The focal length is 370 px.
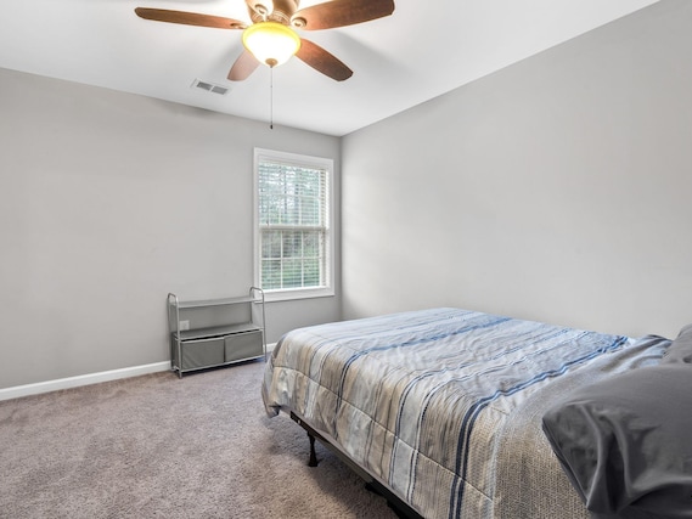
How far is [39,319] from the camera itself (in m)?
2.93

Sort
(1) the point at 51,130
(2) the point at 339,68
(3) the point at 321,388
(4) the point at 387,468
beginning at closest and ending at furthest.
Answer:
(4) the point at 387,468 < (3) the point at 321,388 < (2) the point at 339,68 < (1) the point at 51,130

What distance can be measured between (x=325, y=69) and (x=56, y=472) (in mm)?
2720

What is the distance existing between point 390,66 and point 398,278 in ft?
6.51

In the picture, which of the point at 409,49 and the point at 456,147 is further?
the point at 456,147

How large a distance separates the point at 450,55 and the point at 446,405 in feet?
7.97

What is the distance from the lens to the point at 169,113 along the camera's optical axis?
136 inches

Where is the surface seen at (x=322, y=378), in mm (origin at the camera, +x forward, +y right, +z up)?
(1818, -115, -592)

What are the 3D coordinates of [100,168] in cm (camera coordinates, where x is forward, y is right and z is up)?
(314, -213, 79)

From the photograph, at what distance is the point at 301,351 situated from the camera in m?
2.03

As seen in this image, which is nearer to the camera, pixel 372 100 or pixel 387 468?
pixel 387 468

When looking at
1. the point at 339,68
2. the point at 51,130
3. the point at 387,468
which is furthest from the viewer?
the point at 51,130

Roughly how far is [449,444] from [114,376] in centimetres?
315

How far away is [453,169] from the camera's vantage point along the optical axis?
3281 millimetres

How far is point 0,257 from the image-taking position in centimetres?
279

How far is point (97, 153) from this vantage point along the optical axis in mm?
3130

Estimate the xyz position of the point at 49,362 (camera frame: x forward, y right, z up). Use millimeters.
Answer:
(2969, -2434, -848)

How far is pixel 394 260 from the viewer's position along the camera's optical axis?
12.7 ft

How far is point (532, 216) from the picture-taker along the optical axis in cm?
274

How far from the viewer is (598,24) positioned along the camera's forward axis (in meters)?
2.32

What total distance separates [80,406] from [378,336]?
7.67 ft

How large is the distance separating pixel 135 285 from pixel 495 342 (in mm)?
3039

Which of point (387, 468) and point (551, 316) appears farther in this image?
point (551, 316)
